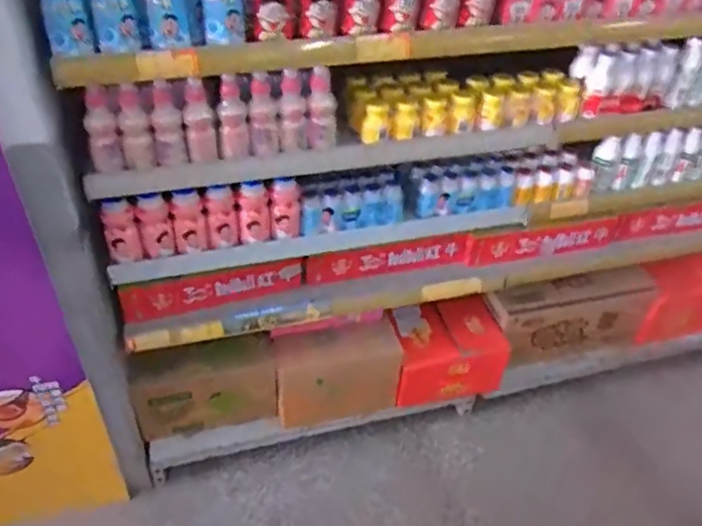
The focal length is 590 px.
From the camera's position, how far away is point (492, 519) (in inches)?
62.15

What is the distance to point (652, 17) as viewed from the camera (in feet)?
3.694

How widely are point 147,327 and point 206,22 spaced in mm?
632

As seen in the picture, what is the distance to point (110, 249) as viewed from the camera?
3.444 feet

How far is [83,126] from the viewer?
898 millimetres

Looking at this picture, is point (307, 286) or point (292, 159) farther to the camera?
point (307, 286)

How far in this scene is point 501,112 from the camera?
114.0 centimetres

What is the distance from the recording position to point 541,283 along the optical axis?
1.563m

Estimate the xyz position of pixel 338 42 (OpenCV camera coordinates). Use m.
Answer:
(-0.021, -0.355, 0.949)

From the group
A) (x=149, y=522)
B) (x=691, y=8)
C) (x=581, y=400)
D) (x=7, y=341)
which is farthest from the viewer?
(x=581, y=400)

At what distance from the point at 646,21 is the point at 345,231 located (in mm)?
684

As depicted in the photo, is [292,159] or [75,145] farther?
[292,159]

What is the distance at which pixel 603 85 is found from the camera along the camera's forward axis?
3.882 feet

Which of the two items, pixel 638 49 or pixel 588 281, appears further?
pixel 588 281

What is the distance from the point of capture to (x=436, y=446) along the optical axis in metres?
1.656

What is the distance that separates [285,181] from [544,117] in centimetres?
51.4

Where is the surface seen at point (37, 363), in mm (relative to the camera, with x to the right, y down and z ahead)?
(-596, 191, 1086)

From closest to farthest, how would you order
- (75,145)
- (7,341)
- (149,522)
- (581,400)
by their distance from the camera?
(75,145)
(7,341)
(149,522)
(581,400)

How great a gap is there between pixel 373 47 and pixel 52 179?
1.836 feet

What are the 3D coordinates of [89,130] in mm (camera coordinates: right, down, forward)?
(-413, -210, 910)

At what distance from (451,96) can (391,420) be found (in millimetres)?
932

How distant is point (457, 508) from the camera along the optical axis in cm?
158.4

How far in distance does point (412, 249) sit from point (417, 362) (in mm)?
350
